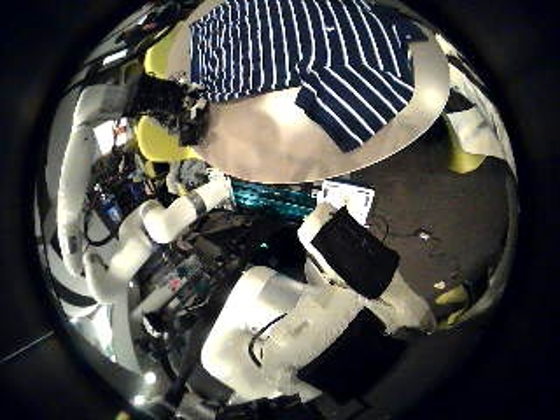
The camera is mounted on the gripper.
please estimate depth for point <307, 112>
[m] roughly 0.182 meters
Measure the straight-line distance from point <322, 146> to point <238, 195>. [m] roughly 0.383 meters
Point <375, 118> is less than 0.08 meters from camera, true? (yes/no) no
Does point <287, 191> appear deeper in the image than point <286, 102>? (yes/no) yes
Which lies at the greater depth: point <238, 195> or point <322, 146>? point <238, 195>
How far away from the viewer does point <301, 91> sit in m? roughly 0.164 meters
